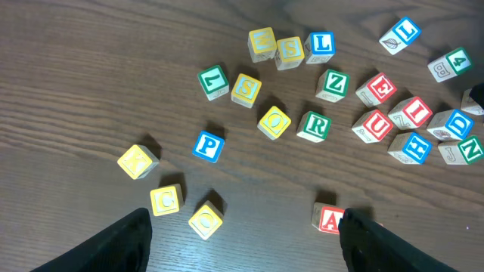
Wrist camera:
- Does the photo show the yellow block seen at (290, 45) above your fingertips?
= yes
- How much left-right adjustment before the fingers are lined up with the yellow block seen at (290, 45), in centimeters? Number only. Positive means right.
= 5.9
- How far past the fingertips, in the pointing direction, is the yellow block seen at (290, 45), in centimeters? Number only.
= 25.8
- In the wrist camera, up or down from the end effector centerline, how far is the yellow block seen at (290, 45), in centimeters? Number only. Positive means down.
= -3.9
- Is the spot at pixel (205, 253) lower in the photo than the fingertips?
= yes
